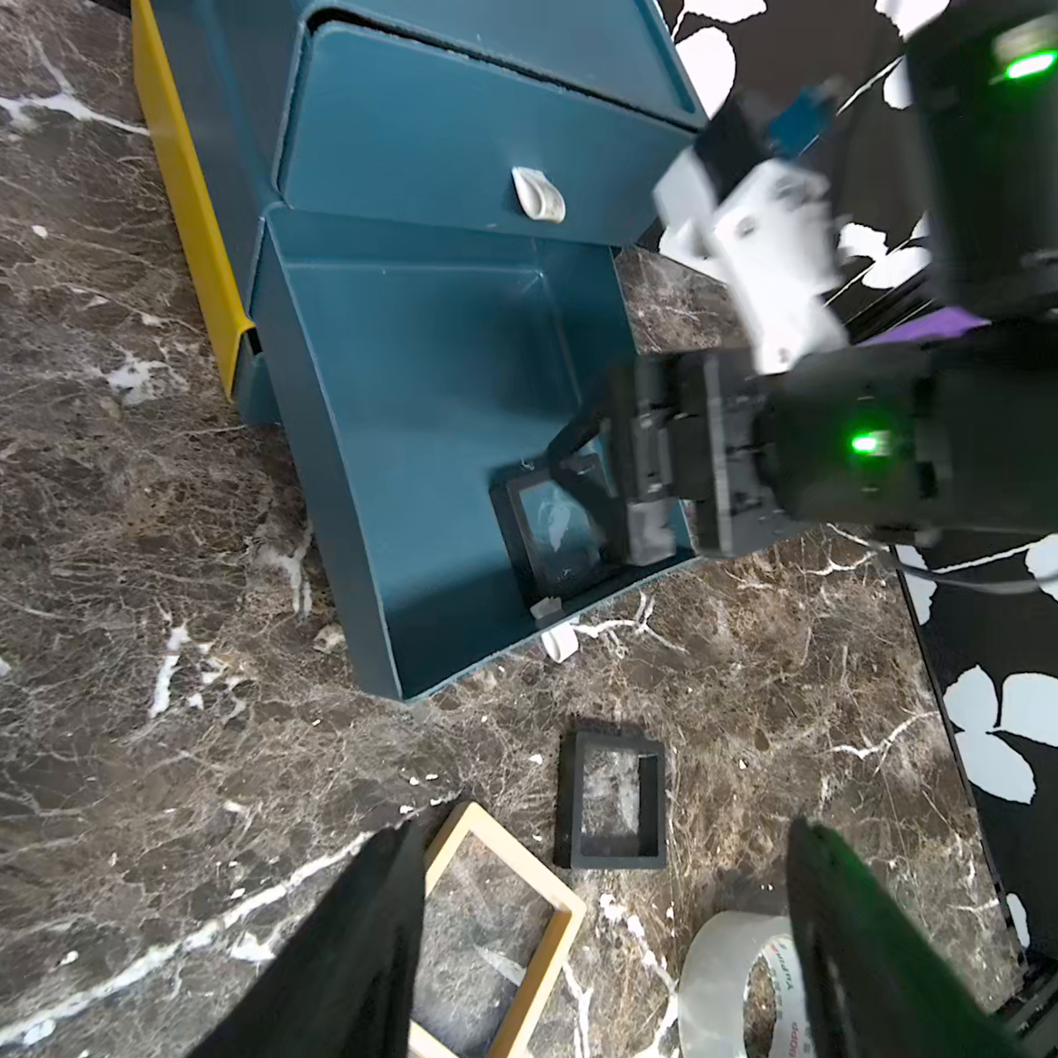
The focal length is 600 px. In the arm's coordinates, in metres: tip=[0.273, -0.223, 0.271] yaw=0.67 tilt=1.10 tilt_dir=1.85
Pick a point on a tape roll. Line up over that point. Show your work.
Tape roll: pixel (742, 936)
Spot straight below the gripper: (292, 863)
Offset right in the picture ~ 0.256 m
Offset up in the picture ~ -0.039 m
Picture right, in the arm's axes = (cos(yaw), sin(yaw)) = (cos(0.67), sin(0.67)) = (0.784, 0.621)
Picture up, in the arm's axes = (-sin(yaw), cos(yaw)) = (-0.621, 0.784)
Move = offset right * picture right + offset up * picture up = 0.256 * (0.784, 0.621) + (-0.039) * (-0.621, 0.784) = (0.225, 0.128) m
New position = tip + move = (0.273, -0.223) + (0.225, 0.128) = (0.498, -0.095) m
Length of the move = sqrt(0.225**2 + 0.128**2) = 0.259 m
Already lined up (within 0.02 m)? 0.259 >= 0.02, so no
